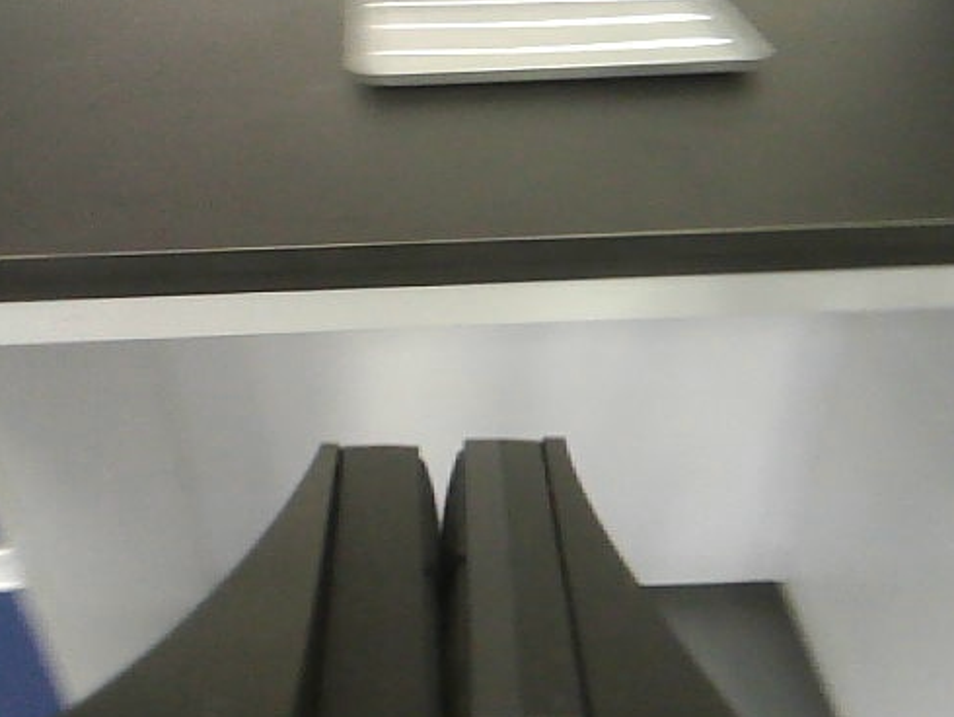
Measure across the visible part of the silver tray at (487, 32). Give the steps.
True size ≈ 25.6 cm
Edge pixels: (346, 38), (749, 23)
Apparent size = √((749 - 346)² + (38 - 23)²) = 403 px
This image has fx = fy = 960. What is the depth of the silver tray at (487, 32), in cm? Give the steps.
Depth = focal length × true size / apparent size = 960 × 25.6 / 403 = 61.0 cm
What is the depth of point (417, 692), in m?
0.082
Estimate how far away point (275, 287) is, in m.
0.427
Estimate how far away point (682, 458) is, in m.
1.160
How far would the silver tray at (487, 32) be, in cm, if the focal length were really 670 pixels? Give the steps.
Depth = focal length × true size / apparent size = 670 × 25.6 / 403 = 42.6 cm
